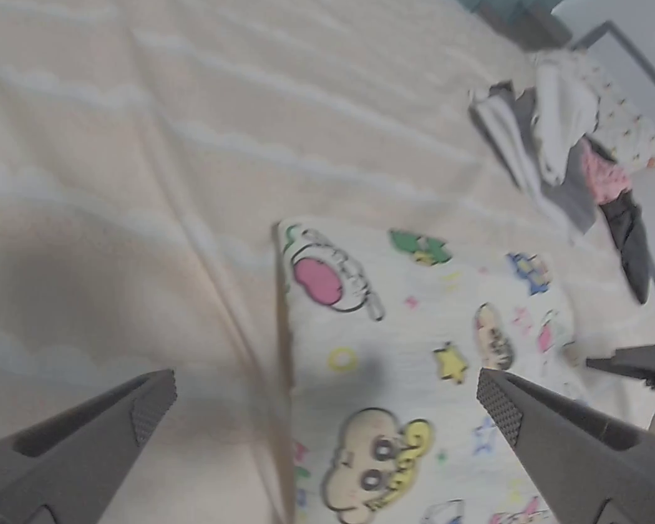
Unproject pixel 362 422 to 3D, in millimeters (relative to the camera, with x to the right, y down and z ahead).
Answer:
(14, 64, 123)

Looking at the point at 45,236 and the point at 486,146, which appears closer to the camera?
the point at 45,236

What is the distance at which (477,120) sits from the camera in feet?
1.420

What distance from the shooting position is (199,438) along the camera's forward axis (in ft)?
0.383

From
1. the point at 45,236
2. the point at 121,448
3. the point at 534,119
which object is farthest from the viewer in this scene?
the point at 534,119

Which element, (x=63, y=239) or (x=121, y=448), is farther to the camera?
(x=63, y=239)

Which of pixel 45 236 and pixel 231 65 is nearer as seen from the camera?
pixel 45 236

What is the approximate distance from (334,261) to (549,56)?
1.546 metres

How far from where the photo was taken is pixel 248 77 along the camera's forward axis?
0.219m

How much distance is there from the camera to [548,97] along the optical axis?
15.60 inches

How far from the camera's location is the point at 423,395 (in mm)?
137

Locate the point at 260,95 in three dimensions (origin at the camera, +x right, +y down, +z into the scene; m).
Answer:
(-0.051, -0.124, 0.219)

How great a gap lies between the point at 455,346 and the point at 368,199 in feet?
0.399

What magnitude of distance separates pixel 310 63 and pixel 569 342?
0.381 metres

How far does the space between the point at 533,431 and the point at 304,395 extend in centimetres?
8.6

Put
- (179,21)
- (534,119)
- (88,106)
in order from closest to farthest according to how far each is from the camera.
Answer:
(88,106), (179,21), (534,119)

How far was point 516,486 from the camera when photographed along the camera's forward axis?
151mm

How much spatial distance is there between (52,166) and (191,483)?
0.157 meters

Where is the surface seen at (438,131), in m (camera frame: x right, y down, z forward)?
(0.130, -0.149, 0.343)

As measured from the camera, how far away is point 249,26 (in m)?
0.243

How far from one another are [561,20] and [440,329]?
2.063 meters

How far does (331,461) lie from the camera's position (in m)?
0.115

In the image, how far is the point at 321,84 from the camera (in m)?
0.262
